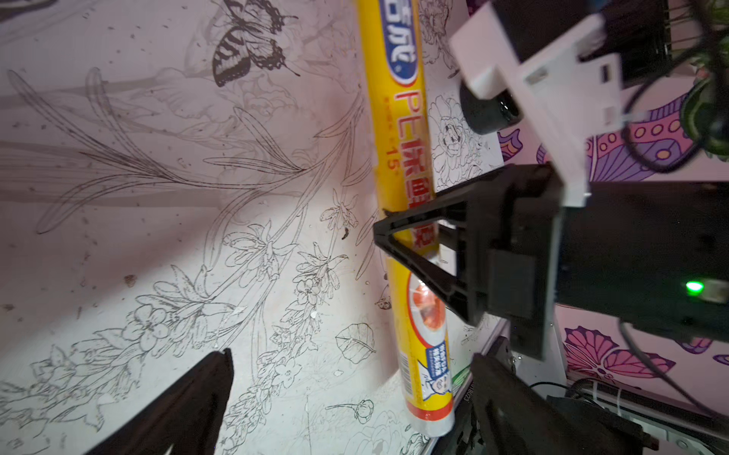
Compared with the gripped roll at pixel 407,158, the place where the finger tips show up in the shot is lower.
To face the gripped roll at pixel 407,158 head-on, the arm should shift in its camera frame up.
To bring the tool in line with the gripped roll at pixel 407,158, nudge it right.
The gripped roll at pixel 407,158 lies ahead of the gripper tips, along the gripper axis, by 4 inches.
